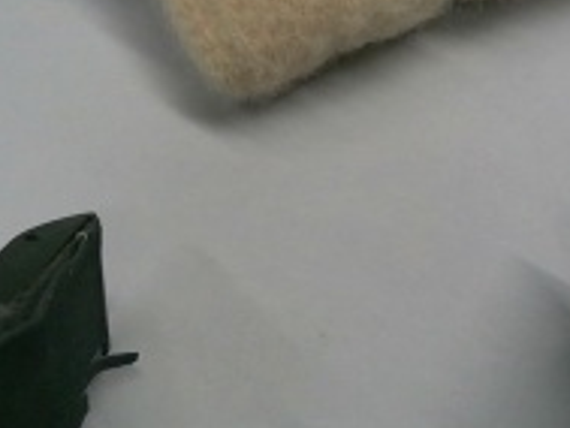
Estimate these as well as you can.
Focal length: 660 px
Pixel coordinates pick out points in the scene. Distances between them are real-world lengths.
How far is it from pixel <450, 76> over to pixel <16, 19>?
Answer: Approx. 92 millimetres
I'd like the distance from the camera to pixel <7, 275>.
Answer: Approx. 73 millimetres
Are the camera and pixel <1, 366> less than 100 millimetres apart? Answer yes or no.
Answer: Yes
Pixel <1, 366> from pixel <426, 113>, distance?
Answer: Approx. 91 millimetres
From the camera, how far is pixel <158, 85>?
Answer: Approx. 130 millimetres
